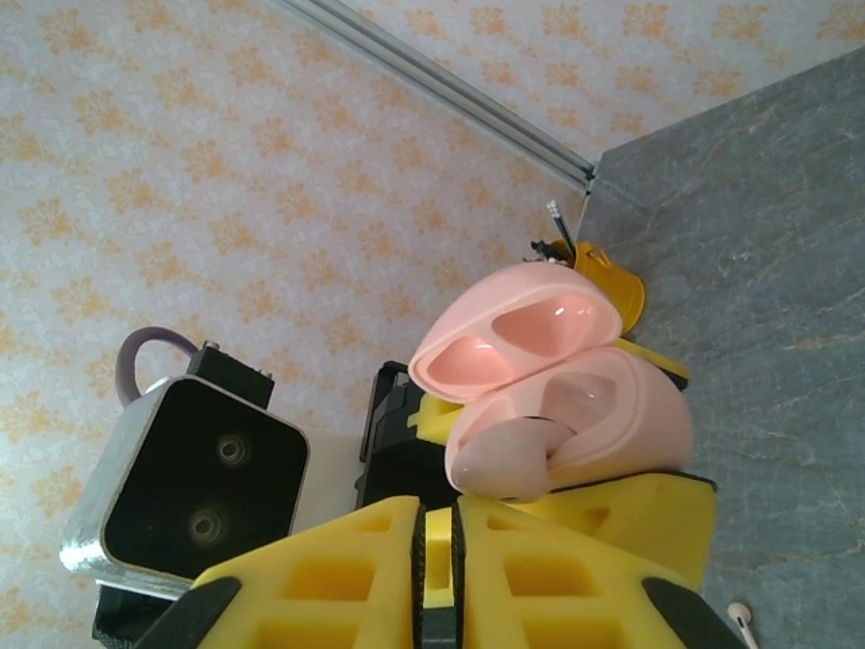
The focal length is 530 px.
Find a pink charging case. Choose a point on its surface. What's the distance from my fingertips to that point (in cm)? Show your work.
Where the fingertips would meet: pixel (440, 518), depth ≈ 9.3 cm
Pink charging case: pixel (518, 350), depth ≈ 10.5 cm
Forward = object depth - fingertip depth = 10.5 - 9.3 = 1.2 cm
Right of the fingertips ≈ 1.6 cm
Down from the fingertips ≈ -2.9 cm
Straight-line distance = √(forward² + right² + down²) = √(1.2² + 1.6² + (-2.9)²) = 3.5 cm
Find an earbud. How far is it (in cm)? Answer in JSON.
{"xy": [737, 611], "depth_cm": 42.5}
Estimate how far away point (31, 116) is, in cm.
59.8
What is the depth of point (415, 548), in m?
0.075
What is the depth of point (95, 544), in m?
0.099
